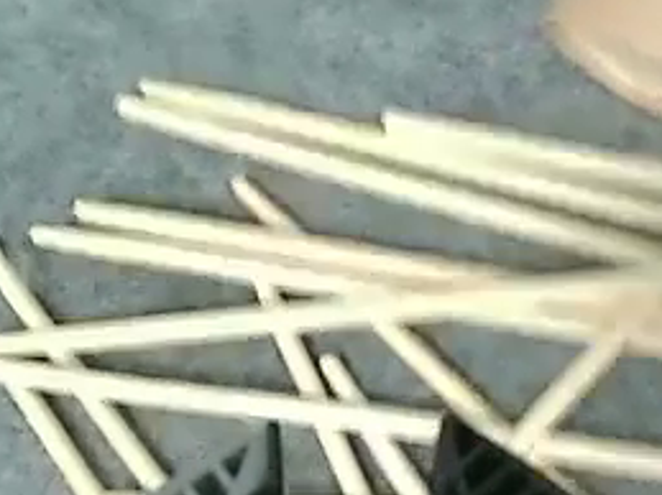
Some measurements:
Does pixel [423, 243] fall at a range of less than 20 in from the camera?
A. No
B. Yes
B
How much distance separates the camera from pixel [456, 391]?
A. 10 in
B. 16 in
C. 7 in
A
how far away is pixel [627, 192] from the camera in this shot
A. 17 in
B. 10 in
B
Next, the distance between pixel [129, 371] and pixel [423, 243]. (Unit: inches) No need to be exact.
3 in.
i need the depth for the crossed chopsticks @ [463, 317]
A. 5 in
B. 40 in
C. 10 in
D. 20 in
C
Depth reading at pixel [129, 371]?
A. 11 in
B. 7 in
A
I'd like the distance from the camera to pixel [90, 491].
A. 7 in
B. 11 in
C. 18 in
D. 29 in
B
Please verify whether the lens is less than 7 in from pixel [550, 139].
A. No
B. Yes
A
